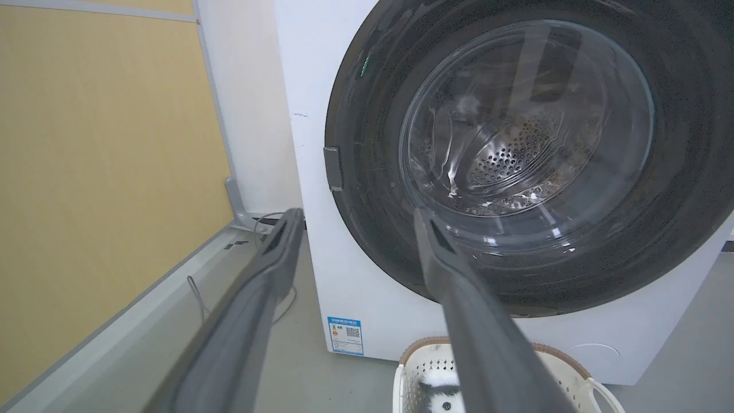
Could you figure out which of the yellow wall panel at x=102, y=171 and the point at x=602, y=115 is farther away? the yellow wall panel at x=102, y=171
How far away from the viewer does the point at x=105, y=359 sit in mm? roughly 657 millimeters
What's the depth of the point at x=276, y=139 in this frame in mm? roughly 1017 millimeters
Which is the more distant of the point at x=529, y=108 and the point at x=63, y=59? the point at x=63, y=59
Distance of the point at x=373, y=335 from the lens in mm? roughly 562 millimeters
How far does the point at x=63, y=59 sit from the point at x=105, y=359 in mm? roughly 697 millimeters
